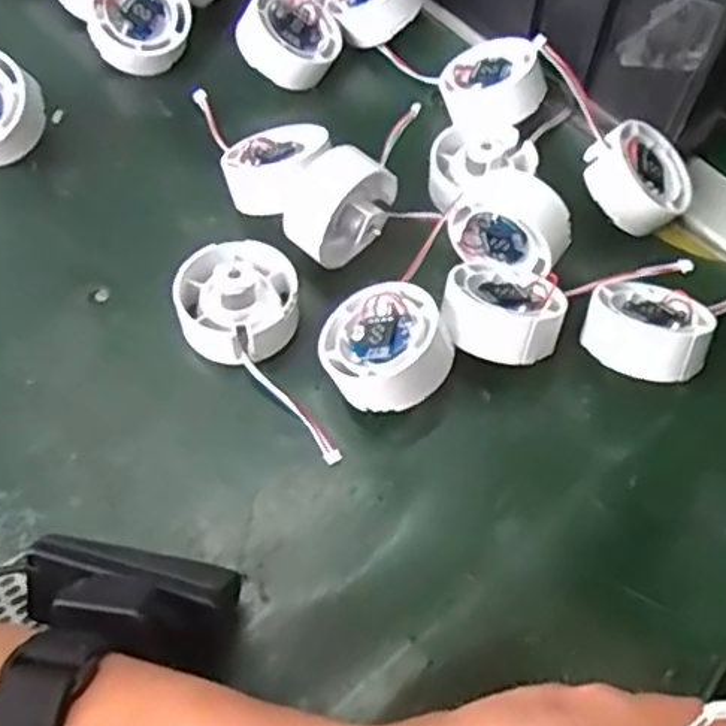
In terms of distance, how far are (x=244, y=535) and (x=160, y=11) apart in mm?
303

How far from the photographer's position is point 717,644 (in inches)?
12.88

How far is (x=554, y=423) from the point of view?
1.245 ft

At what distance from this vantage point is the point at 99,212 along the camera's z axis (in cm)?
42.9

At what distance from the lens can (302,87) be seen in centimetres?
47.3

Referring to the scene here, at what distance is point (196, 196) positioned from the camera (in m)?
0.42

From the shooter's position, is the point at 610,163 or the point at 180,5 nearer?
the point at 610,163

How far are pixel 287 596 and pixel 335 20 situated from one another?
1.080 feet

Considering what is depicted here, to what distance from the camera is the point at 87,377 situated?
14.99 inches

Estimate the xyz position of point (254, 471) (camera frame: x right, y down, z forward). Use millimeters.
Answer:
(-46, 46, 361)

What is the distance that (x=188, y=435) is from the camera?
37.0 cm

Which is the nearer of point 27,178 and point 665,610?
point 665,610

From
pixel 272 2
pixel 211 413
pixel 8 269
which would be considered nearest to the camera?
pixel 211 413

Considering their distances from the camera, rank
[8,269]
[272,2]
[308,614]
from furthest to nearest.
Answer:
[272,2], [8,269], [308,614]

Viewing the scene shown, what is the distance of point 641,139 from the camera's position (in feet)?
1.39

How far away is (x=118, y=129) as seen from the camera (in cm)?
45.9

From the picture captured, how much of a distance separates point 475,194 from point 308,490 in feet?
0.52

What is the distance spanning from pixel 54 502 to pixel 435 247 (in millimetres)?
205

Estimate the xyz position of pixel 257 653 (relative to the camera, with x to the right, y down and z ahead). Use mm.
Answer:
(-40, 110, 320)

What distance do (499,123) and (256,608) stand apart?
27.2 centimetres

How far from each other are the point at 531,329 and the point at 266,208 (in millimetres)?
141

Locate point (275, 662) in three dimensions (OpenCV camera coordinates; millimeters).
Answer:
(-33, 112, 318)
